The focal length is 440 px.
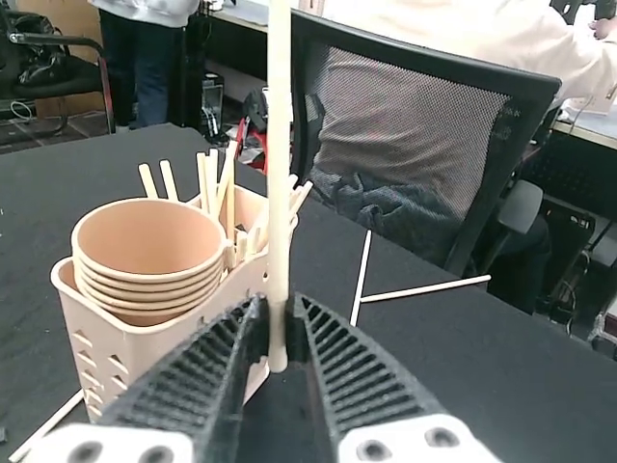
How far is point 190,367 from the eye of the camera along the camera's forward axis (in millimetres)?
98

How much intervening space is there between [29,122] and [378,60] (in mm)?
2325

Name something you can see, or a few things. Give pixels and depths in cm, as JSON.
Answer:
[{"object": "beige slotted plastic basket", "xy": [97, 358], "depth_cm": 23.2}]

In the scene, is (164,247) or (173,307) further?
(164,247)

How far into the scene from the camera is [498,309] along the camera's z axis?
1.666ft

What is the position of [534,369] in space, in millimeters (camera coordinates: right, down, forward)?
(230, 143, 437)

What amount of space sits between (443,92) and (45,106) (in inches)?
93.59

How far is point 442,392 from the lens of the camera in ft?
1.302

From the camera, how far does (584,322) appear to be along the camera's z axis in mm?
1587

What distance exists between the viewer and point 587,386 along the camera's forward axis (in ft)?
1.408

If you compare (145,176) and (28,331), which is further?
(28,331)

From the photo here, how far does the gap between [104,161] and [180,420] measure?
2.099 ft

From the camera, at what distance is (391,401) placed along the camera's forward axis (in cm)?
8.8

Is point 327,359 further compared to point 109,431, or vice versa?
point 327,359

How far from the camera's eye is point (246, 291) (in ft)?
0.890

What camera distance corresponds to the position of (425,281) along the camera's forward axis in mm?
532

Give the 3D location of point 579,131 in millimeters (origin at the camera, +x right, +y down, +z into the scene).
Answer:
(849, -288, 1349)
